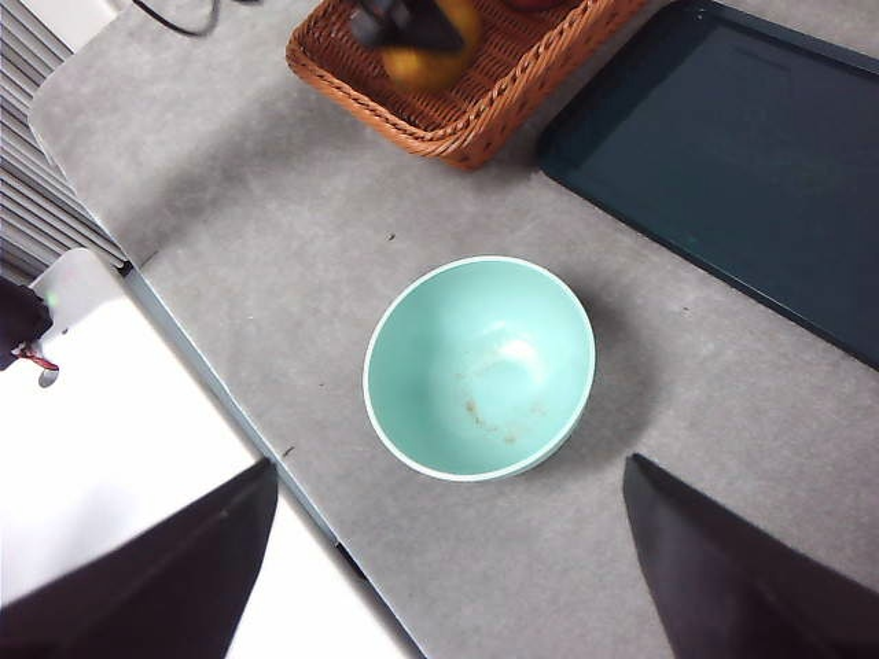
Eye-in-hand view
Input: Please estimate how far the mint-green bowl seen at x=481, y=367 lies ahead of the gripper tips along its pointing axis. Report lengths in mm. A rough figure will do.
Output: 225 millimetres
Input: In this picture, the mint-green bowl is left of the gripper or right?
Output: right
Input: Depth of the basket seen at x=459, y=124 from the viewer? Report lengths in mm. A rough figure will do.
Output: 365 millimetres
Input: up/down in my cam frame to face the basket
Output: up
Input: how much left or right till im lined up with the basket
Report lengths in mm. A rough figure will do.
Output: right: 5 millimetres
